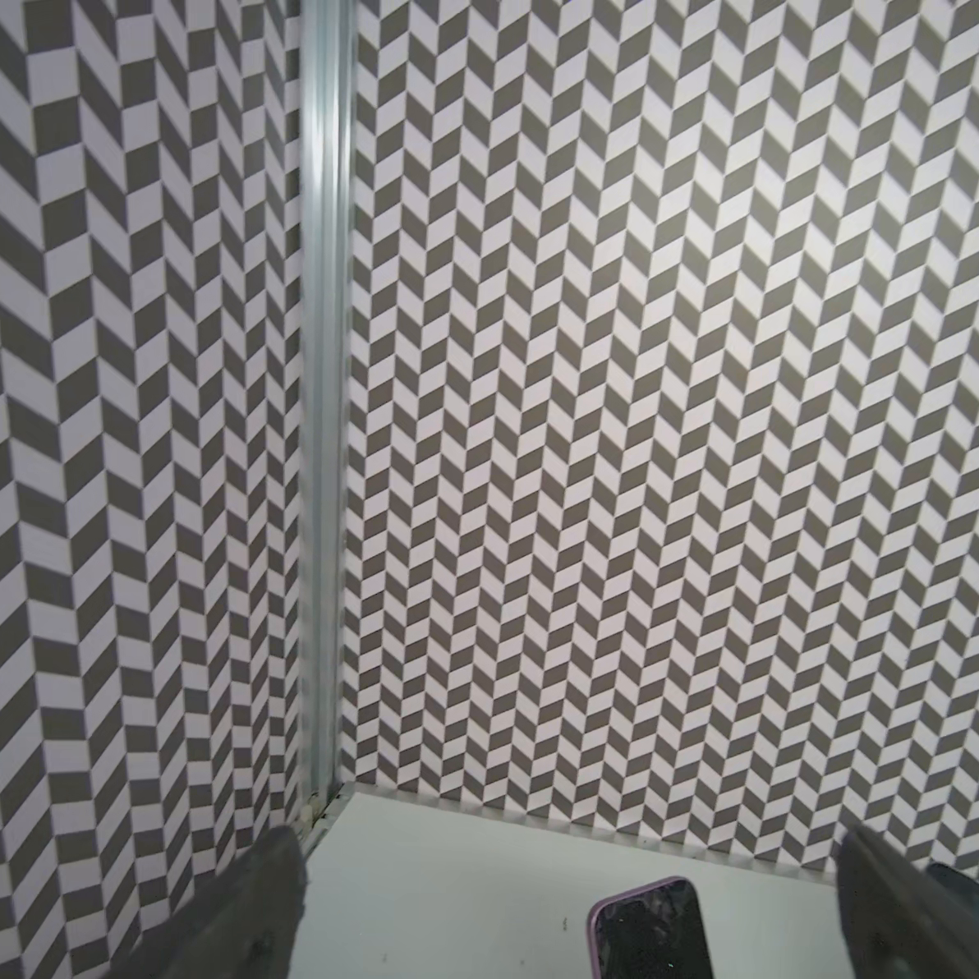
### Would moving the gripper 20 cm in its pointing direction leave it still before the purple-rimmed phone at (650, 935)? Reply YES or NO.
NO

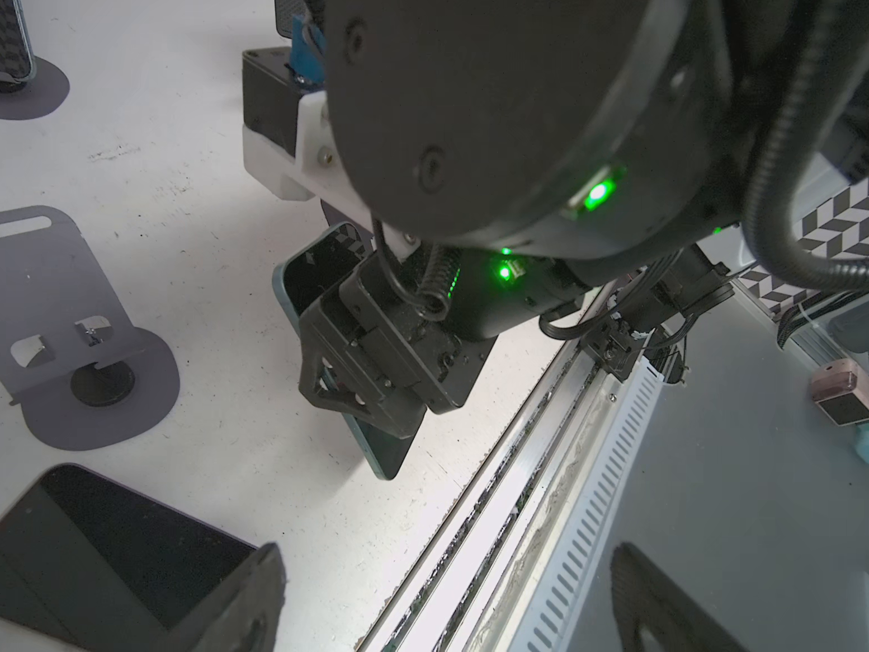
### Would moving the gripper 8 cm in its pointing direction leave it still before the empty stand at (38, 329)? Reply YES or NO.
YES

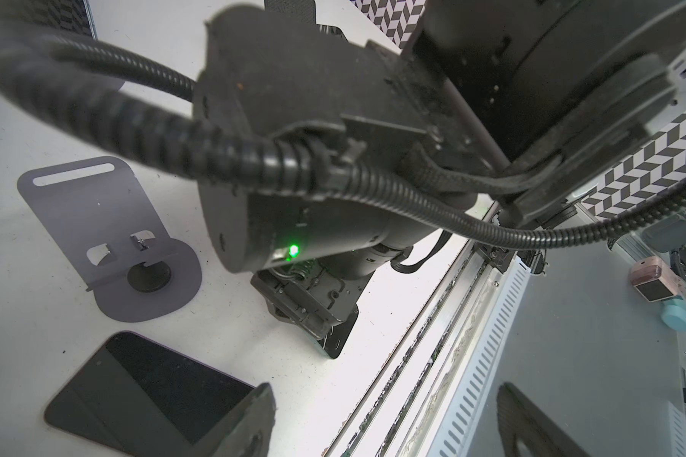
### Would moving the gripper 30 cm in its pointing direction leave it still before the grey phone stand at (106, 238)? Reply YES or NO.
NO

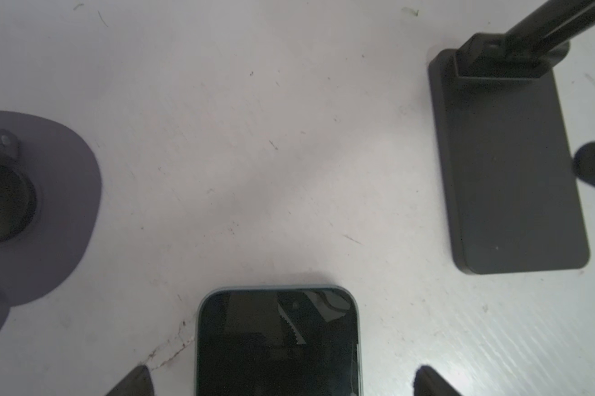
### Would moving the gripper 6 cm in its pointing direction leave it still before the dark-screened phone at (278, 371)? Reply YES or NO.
NO

